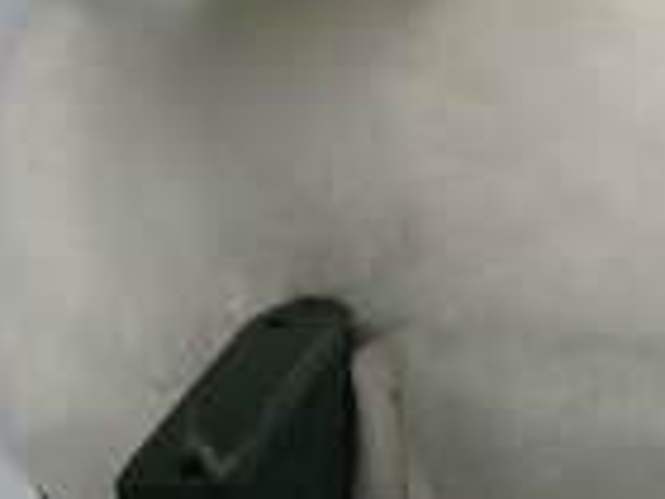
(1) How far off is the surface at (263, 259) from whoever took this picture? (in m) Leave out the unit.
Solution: 0.109
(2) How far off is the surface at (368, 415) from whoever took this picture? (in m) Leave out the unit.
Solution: 0.087
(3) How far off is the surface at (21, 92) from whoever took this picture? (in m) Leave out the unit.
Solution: 0.124
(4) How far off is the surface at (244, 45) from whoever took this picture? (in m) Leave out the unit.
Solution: 0.110
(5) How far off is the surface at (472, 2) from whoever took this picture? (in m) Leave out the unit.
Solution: 0.099
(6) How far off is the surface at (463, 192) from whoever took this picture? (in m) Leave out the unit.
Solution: 0.097
